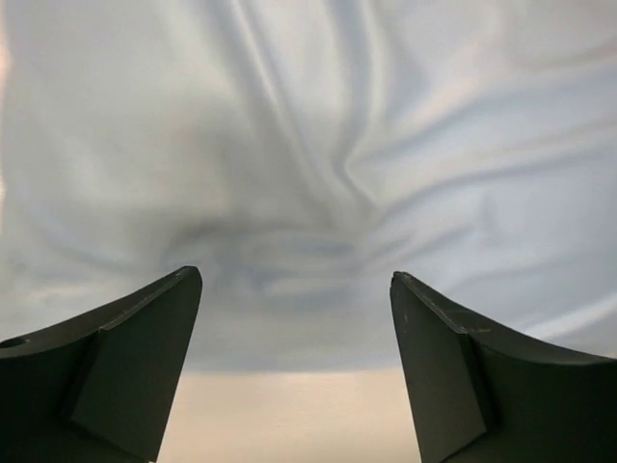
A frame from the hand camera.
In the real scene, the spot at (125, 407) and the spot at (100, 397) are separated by 1.3 cm, point to point.
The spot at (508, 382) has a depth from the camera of 6.2 cm.
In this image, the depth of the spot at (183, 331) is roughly 13.1 cm.
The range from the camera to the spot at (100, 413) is 7.9 cm.
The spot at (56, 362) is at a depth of 6.5 cm.
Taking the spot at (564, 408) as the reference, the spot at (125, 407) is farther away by 3.8 cm.
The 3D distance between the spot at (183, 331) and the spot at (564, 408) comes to 11.3 cm.
